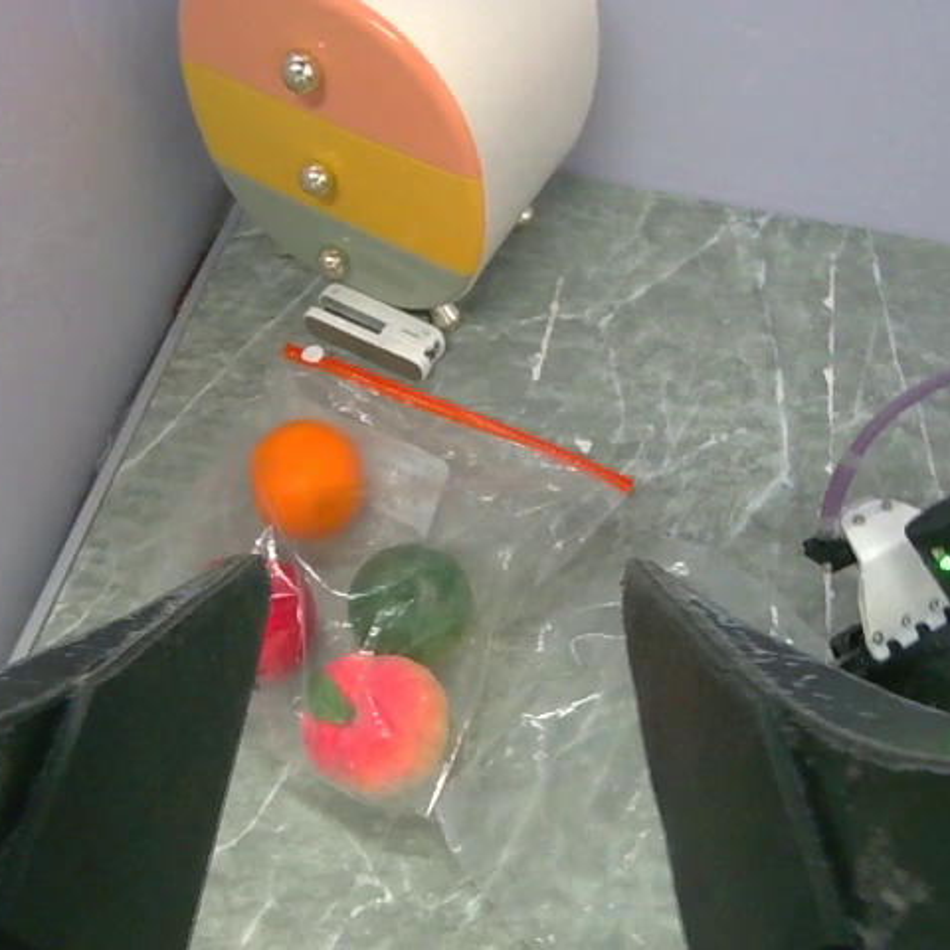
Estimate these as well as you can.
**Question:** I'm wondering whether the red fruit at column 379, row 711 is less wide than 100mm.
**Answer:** Yes

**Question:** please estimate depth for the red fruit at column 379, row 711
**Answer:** 0.416m

